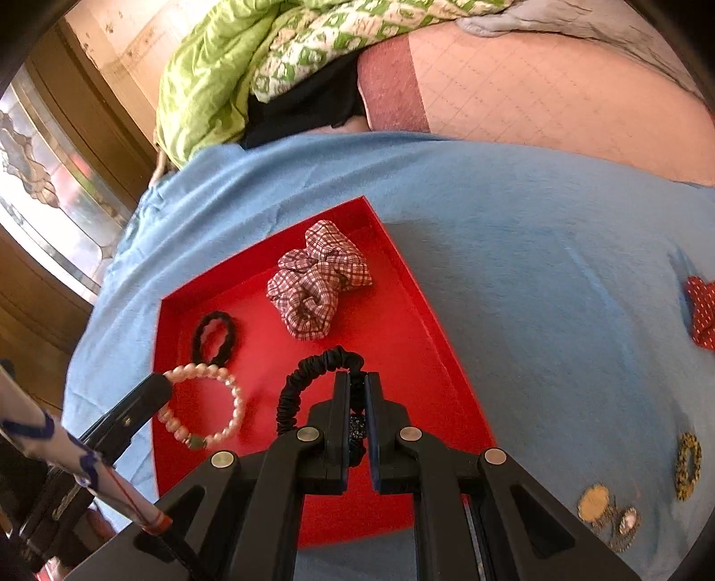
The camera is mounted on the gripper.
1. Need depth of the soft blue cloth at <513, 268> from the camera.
19.0 centimeters
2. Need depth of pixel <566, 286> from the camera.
16.7 centimeters
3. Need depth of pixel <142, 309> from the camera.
29.1 centimeters
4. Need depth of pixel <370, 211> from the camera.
21.7 centimeters
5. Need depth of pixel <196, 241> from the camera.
32.8 centimeters
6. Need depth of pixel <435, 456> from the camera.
6.8 centimeters
